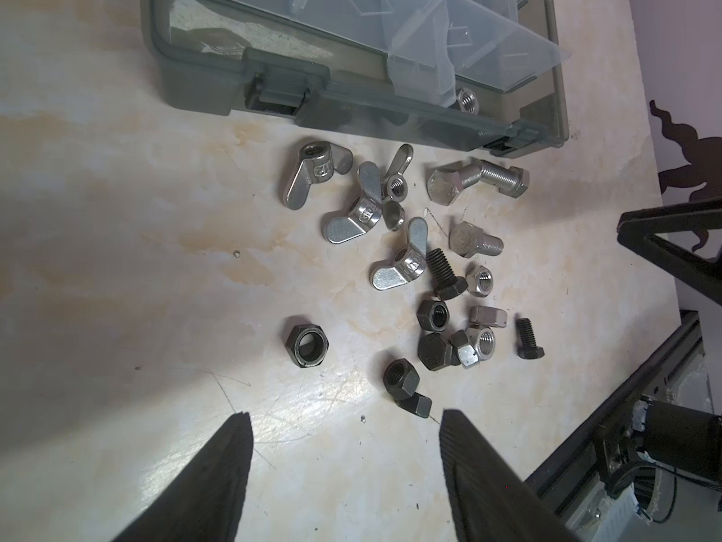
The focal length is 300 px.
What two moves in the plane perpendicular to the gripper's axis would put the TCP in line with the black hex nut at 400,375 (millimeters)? Right: 40 millimeters, then down: 65 millimeters
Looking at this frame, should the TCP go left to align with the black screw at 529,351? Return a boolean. False
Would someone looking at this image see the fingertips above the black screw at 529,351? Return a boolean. False
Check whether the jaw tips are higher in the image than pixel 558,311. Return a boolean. False
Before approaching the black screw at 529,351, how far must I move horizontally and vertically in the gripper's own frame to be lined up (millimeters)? Right: 166 millimeters, then down: 97 millimeters
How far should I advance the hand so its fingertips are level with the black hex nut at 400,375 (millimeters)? 84 millimeters
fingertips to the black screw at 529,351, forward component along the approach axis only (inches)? 5.6 inches
